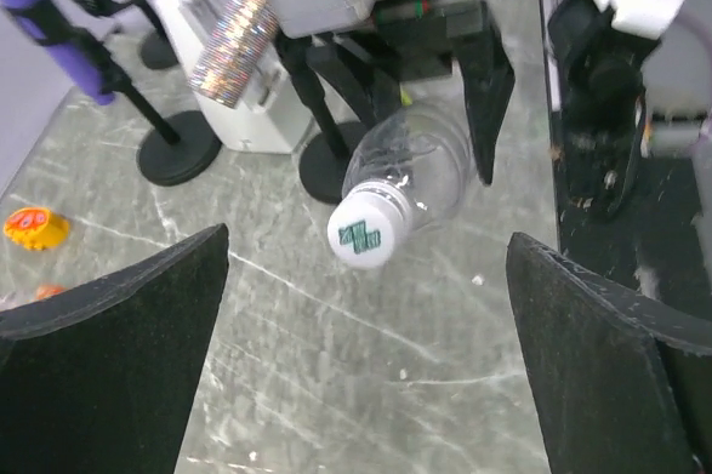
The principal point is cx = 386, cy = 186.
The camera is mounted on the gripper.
Operator: so where's the bottle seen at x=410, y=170 relative to the camera? x, y, z please, in millimetres, axes x right, y down, z forward.
Robot: (11, -7, 211)
